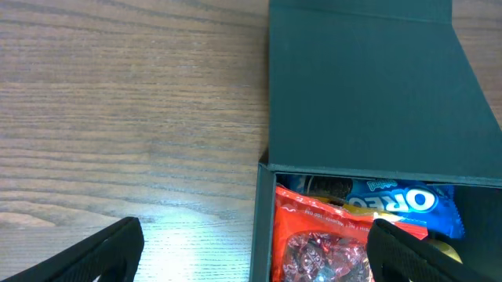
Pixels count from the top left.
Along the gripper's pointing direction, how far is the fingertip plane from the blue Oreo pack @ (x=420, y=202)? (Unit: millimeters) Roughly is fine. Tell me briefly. Roughly 113 millimetres ahead of the tips.
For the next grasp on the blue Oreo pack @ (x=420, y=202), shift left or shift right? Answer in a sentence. That's right.
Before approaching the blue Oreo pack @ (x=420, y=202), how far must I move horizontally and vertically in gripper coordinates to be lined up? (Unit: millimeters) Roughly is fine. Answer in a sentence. It's 154 millimetres to the right and 80 millimetres down in the gripper's frame.
